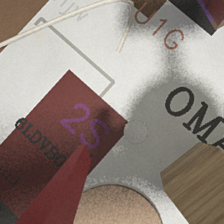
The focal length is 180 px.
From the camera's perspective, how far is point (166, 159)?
146mm

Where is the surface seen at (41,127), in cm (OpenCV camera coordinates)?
(-5.9, 1.4, 17.1)

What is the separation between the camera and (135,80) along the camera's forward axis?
157mm

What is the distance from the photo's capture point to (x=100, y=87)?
6.41 inches

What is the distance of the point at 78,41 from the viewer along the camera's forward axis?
17.0 centimetres

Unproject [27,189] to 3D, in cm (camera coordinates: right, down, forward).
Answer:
(-7.0, 6.7, 17.0)

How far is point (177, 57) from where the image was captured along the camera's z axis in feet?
0.493

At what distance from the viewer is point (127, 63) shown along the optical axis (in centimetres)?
15.9

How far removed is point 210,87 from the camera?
0.142 m

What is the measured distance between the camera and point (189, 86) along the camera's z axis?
0.480ft

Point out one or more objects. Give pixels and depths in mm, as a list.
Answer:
- block [209, 192]: 99 mm
- coaster [115, 217]: 148 mm
